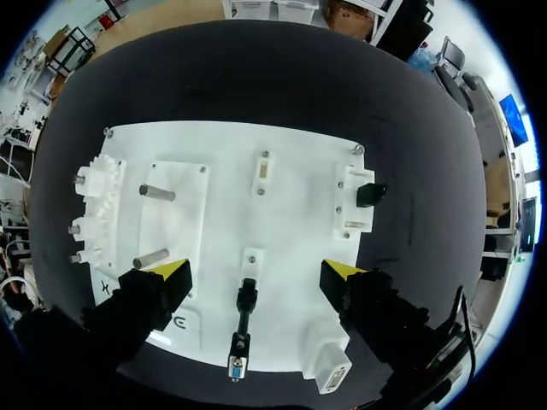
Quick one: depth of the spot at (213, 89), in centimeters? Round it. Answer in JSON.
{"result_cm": 16}

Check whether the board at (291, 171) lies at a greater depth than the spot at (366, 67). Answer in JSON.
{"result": false}

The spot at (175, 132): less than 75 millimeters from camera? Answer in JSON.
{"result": false}

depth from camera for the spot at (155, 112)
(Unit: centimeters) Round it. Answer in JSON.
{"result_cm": 16}

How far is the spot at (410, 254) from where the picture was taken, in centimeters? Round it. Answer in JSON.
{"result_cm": 15}

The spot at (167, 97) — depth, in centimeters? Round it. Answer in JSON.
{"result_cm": 16}

